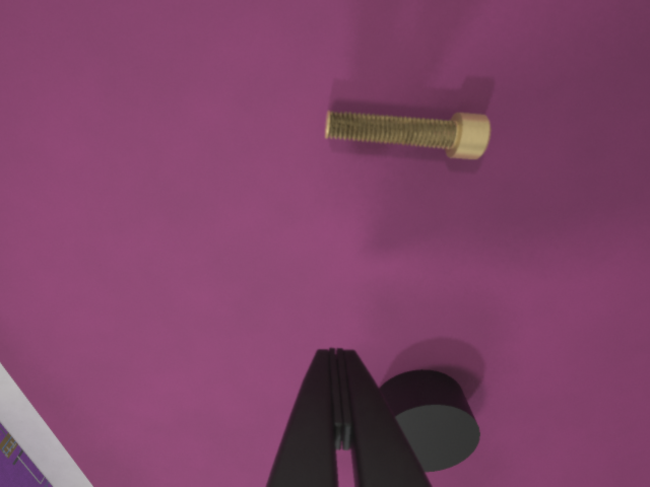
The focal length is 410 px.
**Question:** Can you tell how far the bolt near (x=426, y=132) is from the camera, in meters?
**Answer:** The bolt near (x=426, y=132) sits about 0.14 m away.

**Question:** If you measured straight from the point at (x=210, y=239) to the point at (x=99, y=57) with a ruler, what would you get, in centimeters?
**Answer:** That's roughly 8 cm.

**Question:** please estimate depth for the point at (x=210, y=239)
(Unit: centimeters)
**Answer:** I'd estimate 17 cm.

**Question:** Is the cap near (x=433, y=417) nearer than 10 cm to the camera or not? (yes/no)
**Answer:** No

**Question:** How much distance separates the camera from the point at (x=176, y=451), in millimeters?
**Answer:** About 232 mm from the camera.

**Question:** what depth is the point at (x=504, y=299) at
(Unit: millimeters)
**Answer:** Looks like 193 mm.

